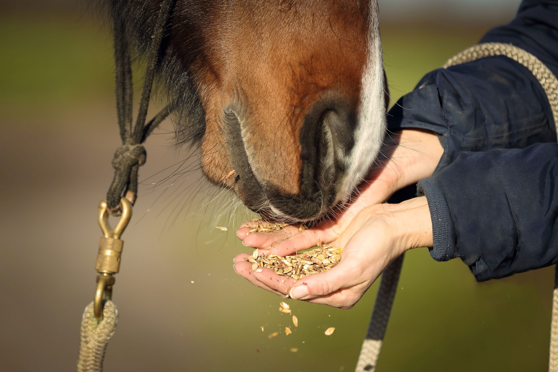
Operator: Report the depth value at the brass snap clip. Report lengths in centimetres.
Robot: About 41.6 cm from the camera.
Operator: Report the depth value at the knot in rope at pixel (x=129, y=157). Report lengths in centimetres.
Robot: About 45.0 cm from the camera.
Operator: Report the depth value at the knit cuff at pixel (x=439, y=221). Report lengths in centimetres.
Robot: About 40.9 cm from the camera.
Operator: Report the depth value at the spot at (x=232, y=99). Report lengths in centimetres.
Robot: About 38.8 cm from the camera.
Operator: Report the depth value at the spot at (x=221, y=108). Report lengths in centimetres.
Robot: About 39.4 cm from the camera.
Operator: Report the depth value at the spot at (x=551, y=54). Report lengths in centimetres.
Robot: About 52.7 cm from the camera.
Operator: How much distance separates the camera from the spot at (x=353, y=52)? Report lengths in centimetres.
Robot: Close to 35.5 cm.
Operator: Now find how far the knot in rope at pixel (x=129, y=157) is from the brass snap clip at pixel (x=109, y=253). Report lengths in centimetres.
Robot: I'd say 8.7 cm.
